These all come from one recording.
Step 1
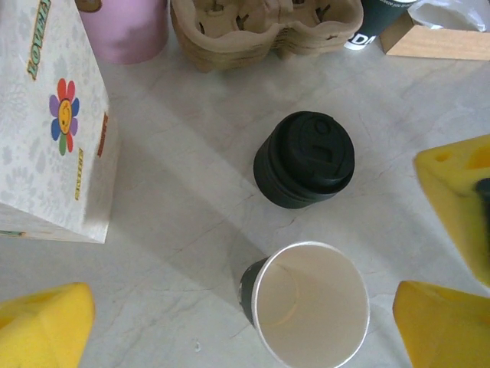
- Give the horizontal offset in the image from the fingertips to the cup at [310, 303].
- right: 0.066m
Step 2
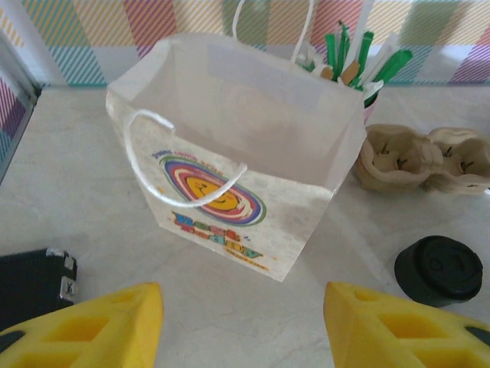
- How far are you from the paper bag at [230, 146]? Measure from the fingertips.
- ~0.348m
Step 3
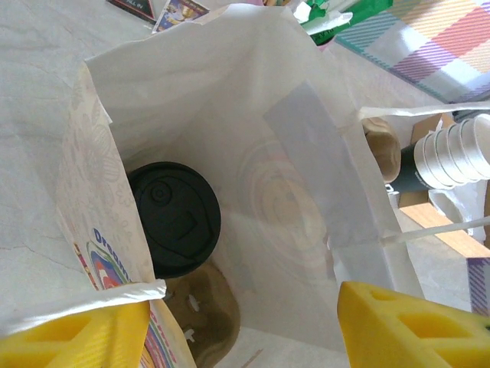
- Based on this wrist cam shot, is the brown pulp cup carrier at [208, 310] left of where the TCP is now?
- yes
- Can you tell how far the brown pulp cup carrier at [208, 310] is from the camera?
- ~0.338m
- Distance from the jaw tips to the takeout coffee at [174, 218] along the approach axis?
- ~0.121m
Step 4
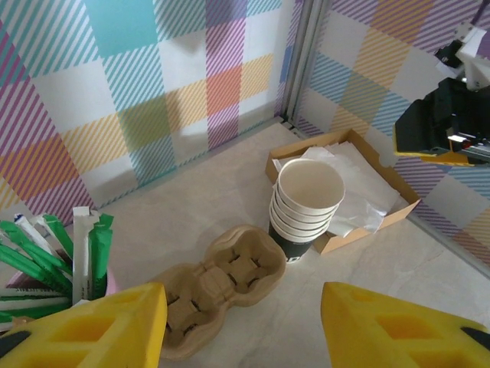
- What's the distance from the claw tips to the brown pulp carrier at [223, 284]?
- ~0.329m
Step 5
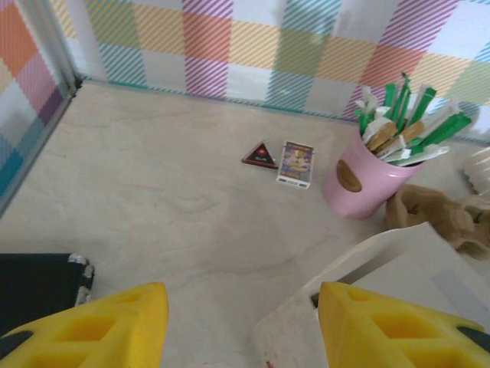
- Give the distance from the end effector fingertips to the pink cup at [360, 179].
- ~0.393m
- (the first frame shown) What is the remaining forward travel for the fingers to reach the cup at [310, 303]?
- ~0.139m
